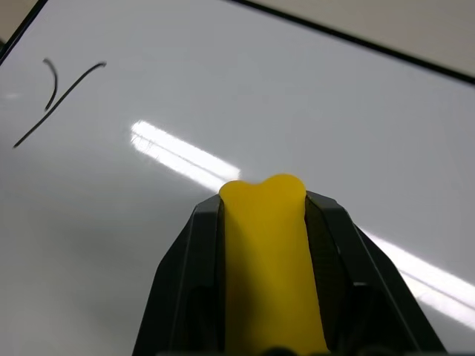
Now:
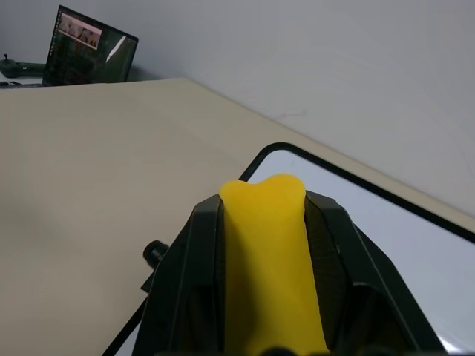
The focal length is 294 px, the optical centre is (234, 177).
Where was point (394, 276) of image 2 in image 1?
on the gripper
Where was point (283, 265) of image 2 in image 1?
moved
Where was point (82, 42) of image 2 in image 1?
out of view
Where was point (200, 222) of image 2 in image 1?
on the gripper
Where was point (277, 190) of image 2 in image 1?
moved
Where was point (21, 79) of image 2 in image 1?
out of view
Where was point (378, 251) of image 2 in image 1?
on the gripper
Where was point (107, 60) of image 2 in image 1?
out of view
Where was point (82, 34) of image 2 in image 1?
out of view
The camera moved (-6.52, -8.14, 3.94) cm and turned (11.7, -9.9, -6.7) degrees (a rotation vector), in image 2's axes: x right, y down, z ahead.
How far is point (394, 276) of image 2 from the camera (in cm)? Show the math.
In image 1: it moves with the camera, so can't triangulate
Depth by eye ~ 6.5 cm
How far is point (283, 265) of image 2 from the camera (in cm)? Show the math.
In image 1: it moved, so can't triangulate
Depth by eye ~ 8.8 cm
